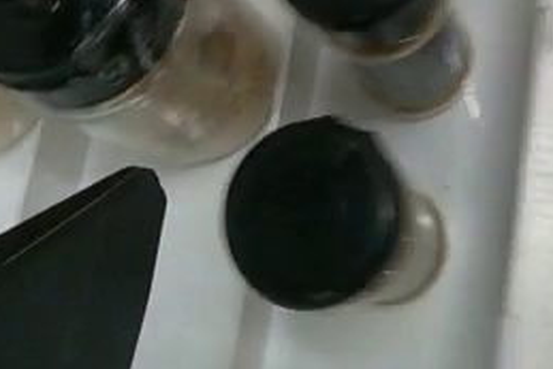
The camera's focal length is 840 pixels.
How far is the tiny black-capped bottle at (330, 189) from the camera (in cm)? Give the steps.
Actual size ≈ 4.0 cm
Opposite edges: (324, 119), (341, 304)
Size in the image = √((341 − 324)² + (304 − 119)²) = 186 px
Distance from the camera = focal length × actual size ÷ size in the image = 840 × 4.0 ÷ 186 = 18.1 cm
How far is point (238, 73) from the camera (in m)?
0.263
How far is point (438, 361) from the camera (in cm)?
26.9
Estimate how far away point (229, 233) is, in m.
0.183
